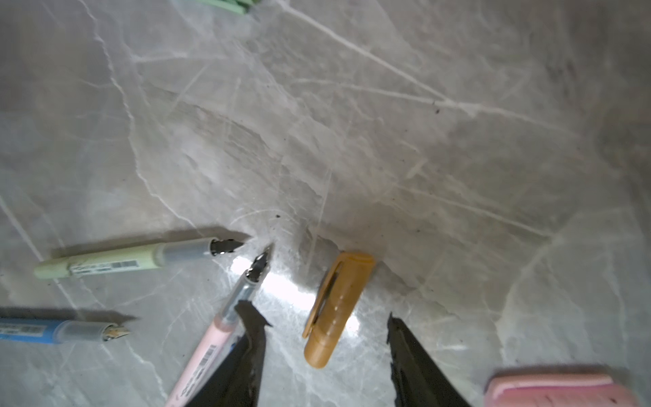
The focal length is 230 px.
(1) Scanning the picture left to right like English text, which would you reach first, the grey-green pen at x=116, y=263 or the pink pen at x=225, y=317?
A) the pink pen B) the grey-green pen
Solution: B)
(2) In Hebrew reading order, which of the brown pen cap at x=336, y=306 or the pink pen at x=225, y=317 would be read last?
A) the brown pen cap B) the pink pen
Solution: B)
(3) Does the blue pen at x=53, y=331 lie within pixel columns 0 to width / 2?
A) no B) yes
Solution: B)
